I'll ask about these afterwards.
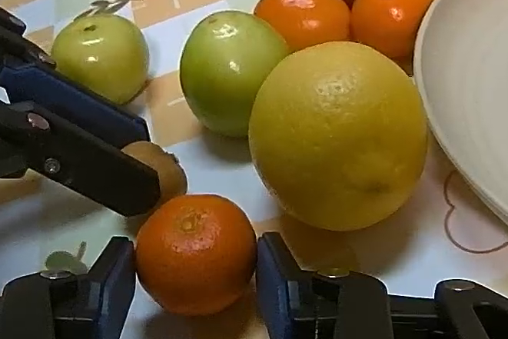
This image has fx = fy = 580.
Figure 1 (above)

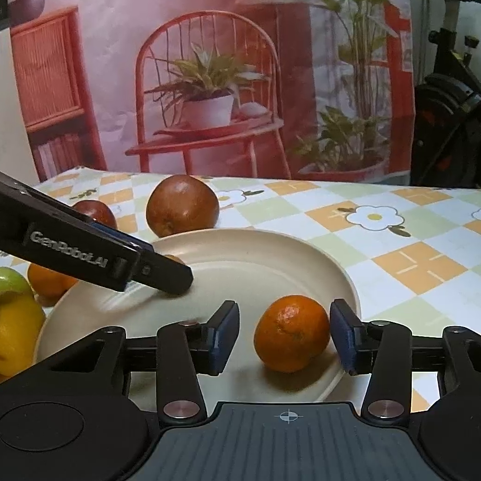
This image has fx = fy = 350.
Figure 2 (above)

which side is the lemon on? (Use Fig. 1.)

right

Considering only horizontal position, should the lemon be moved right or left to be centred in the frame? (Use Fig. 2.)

right

